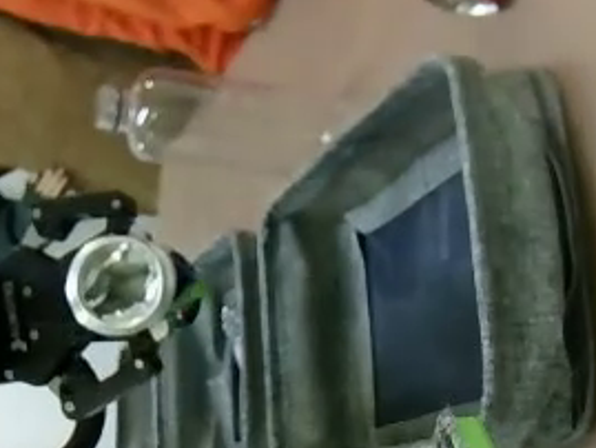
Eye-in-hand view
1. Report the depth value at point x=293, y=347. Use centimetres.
Approx. 64.2cm.
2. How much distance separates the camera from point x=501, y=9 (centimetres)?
Approx. 52.8cm.
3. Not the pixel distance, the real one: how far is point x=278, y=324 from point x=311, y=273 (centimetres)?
Approx. 5.2cm.
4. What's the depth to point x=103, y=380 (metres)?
Approx. 0.447m.
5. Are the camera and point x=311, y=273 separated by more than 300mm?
Yes.
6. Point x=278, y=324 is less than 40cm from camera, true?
No.
